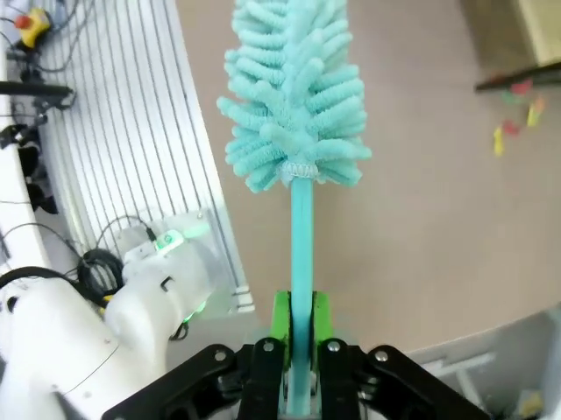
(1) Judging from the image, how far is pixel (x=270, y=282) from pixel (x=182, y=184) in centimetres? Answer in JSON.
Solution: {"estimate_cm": 27.4}
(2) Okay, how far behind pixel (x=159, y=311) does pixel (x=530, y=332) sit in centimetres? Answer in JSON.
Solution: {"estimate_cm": 90.4}
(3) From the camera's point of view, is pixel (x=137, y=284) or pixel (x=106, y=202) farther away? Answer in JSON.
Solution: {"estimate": "pixel (x=106, y=202)"}
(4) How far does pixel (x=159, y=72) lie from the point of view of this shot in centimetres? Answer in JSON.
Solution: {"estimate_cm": 55.8}
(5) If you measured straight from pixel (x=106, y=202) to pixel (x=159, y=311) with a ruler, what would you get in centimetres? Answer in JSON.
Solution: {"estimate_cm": 34.4}
